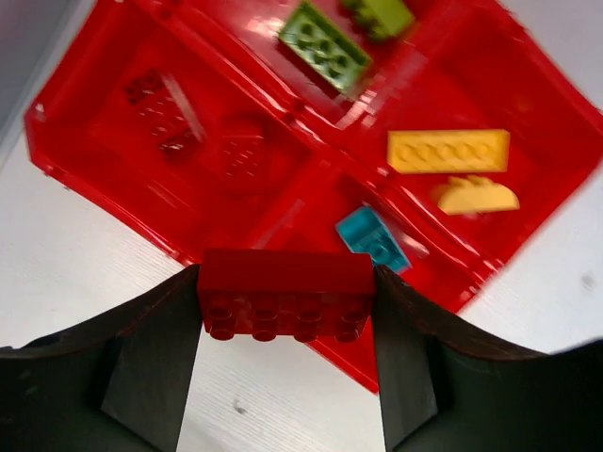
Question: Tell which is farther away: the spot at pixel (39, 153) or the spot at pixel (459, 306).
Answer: the spot at pixel (459, 306)

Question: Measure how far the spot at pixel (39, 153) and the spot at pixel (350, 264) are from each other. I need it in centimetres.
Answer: 20.0 cm

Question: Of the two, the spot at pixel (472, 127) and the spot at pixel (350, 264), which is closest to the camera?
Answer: the spot at pixel (350, 264)

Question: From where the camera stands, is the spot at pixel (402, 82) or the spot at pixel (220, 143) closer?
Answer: the spot at pixel (402, 82)

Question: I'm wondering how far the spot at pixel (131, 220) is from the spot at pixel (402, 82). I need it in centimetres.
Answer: 18.5 cm

